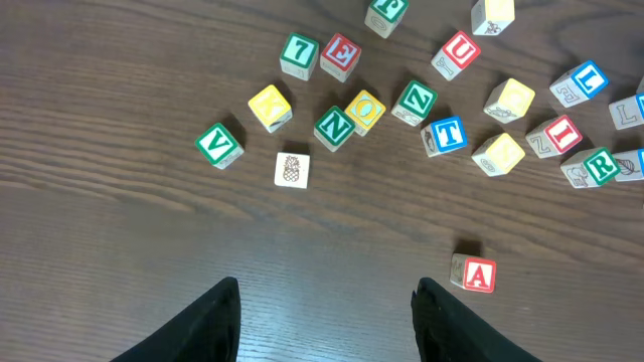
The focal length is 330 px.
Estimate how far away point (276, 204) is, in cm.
33.1
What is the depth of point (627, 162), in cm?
33.2
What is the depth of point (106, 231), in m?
0.321
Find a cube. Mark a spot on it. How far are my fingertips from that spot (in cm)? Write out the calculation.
Where the fingertips would meet: at (320, 297), depth ~ 9.5 cm
Cube: at (582, 81), depth ~ 32.4 cm
Ahead = object depth - fingertip depth = 32.4 - 9.5 = 22.9 cm
Right of the fingertips ~ 26.0 cm
Down from the fingertips ~ -13.3 cm
Distance = sqrt(ahead**2 + right**2 + down**2) = sqrt(22.9**2 + 26.0**2 + (-13.3)**2) = 37.1 cm
